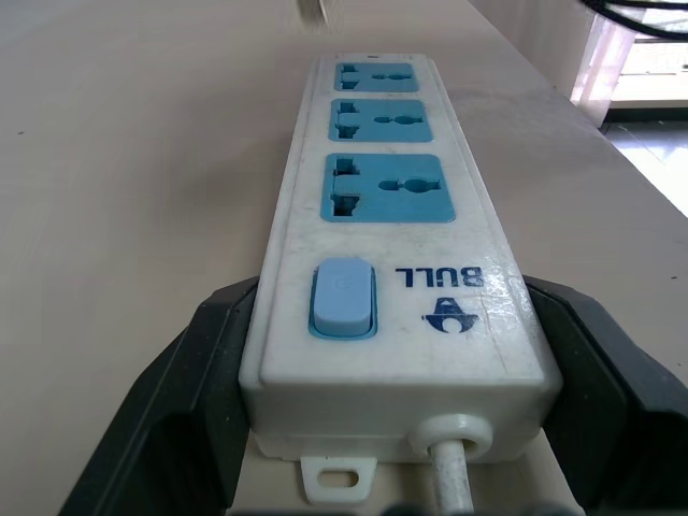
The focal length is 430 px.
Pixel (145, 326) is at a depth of 4.8 in.
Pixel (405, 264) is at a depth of 3.6 in.
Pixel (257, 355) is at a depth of 3.0 in.
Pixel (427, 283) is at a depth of 3.4 in.
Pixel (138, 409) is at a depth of 2.4 in.
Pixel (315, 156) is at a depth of 5.0 in.
